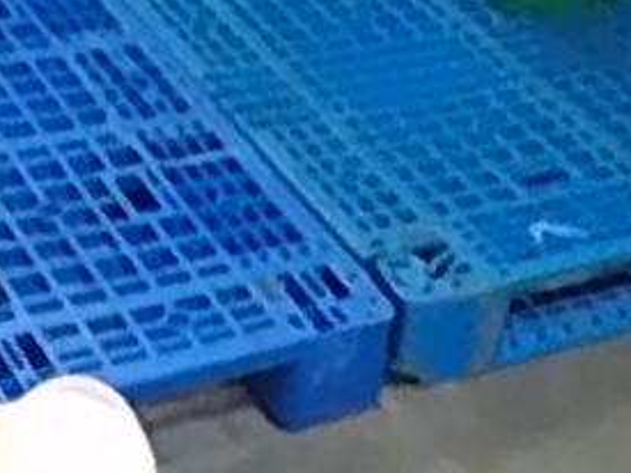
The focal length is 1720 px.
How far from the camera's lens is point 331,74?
262.8 centimetres

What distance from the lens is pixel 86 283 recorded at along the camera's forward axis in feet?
7.12

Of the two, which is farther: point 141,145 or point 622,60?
point 622,60

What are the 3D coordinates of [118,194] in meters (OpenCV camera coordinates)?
(-0.262, -0.056, 2.300)

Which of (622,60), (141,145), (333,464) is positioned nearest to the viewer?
(333,464)

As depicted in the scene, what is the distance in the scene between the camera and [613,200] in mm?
2382

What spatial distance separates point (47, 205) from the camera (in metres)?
2.27

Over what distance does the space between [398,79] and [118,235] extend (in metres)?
0.60

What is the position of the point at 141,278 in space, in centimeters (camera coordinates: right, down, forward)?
(-21.9, 5.3, 216.6)

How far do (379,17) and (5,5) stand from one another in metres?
0.60

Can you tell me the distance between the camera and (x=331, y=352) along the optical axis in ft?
6.81

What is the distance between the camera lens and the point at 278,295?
85.08 inches

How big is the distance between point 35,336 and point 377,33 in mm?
979

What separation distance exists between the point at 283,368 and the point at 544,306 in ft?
1.38

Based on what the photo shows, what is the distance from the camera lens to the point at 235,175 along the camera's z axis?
2.38 metres

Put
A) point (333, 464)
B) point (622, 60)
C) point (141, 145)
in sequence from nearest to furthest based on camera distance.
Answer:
1. point (333, 464)
2. point (141, 145)
3. point (622, 60)

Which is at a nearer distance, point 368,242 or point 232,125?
point 368,242

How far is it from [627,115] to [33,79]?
0.87 meters

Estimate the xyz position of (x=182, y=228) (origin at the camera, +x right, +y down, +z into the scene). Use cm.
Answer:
(-17.4, -1.0, 226.1)

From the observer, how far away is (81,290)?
215.5cm

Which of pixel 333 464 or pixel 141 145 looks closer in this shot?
pixel 333 464

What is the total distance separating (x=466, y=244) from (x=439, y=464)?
0.29 metres

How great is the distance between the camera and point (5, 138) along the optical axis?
2.39 metres
